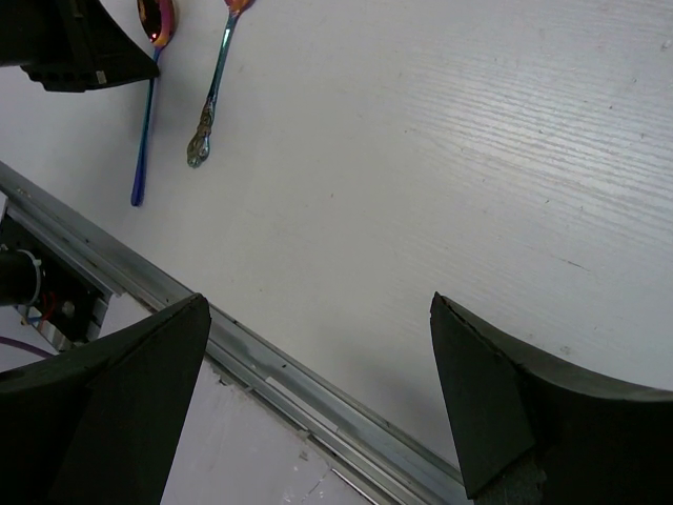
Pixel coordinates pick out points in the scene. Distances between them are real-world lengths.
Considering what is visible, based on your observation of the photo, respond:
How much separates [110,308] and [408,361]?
1.074 feet

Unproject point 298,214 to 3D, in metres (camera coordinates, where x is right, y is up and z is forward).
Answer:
(-0.031, 0.036, 0.333)

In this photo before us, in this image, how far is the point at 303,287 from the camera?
333 millimetres

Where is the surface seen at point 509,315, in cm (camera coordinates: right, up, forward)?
(11.1, -3.6, 26.4)

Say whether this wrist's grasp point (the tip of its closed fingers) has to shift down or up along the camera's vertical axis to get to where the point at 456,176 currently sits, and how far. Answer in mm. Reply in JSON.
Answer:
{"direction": "up", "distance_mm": 72}

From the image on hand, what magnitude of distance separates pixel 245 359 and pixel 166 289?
114mm

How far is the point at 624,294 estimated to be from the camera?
23.6 centimetres

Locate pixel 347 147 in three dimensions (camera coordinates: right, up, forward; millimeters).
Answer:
(8, 84, 312)

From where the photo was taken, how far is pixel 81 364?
8.2cm

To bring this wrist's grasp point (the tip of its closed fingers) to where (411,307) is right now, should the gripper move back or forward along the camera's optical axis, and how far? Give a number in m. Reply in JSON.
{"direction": "forward", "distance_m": 0.144}

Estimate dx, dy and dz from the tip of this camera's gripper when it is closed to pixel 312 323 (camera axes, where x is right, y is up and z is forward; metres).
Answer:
(-0.013, -0.035, 0.181)

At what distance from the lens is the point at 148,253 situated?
415 mm

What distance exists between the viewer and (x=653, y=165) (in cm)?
22.8

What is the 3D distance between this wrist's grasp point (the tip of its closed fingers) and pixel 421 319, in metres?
0.157

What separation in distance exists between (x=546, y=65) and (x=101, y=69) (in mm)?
324

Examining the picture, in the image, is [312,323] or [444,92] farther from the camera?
[312,323]

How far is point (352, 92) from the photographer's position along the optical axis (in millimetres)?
309

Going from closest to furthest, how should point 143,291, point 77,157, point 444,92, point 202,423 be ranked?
1. point 444,92
2. point 202,423
3. point 143,291
4. point 77,157

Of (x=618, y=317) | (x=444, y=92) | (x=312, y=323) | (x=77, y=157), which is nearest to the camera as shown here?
(x=618, y=317)

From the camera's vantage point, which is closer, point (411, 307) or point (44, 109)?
point (411, 307)

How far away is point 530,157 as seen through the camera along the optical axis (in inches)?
10.08

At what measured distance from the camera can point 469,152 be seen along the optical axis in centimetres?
27.3

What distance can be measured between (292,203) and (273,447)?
0.203m

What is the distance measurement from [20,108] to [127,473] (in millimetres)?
601

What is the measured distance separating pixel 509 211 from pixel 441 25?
13.6 centimetres

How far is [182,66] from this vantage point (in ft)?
1.270

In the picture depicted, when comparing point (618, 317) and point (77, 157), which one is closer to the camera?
point (618, 317)
